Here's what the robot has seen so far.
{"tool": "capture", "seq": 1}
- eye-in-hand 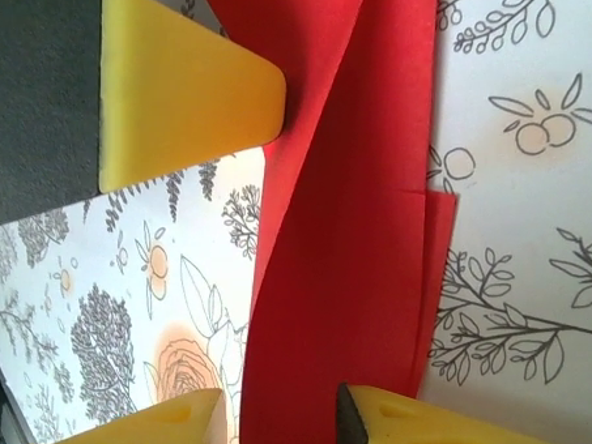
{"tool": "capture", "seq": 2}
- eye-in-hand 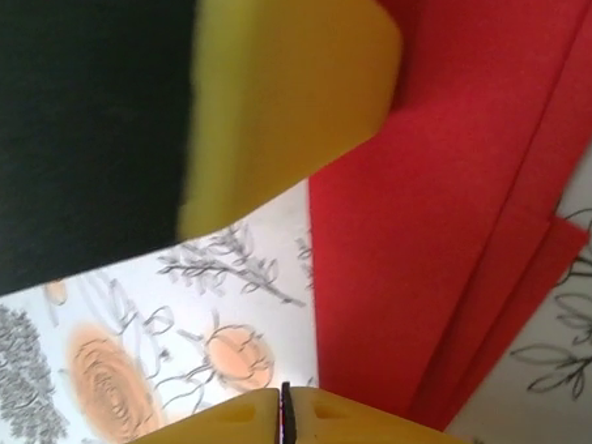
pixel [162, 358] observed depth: 12.9 cm.
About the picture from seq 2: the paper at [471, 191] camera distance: 7.6 cm.
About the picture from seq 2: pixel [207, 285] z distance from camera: 11.4 cm.
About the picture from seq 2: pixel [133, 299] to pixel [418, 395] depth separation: 4.2 cm.
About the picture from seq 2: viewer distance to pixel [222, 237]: 10.8 cm.
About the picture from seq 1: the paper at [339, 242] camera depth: 10.3 cm.
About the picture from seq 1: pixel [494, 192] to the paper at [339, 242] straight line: 3.1 cm.
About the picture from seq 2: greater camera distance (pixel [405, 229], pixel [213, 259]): Pixel [213, 259].
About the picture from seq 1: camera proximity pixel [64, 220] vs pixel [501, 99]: Pixel [501, 99].
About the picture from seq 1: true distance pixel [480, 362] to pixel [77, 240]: 17.2 cm.
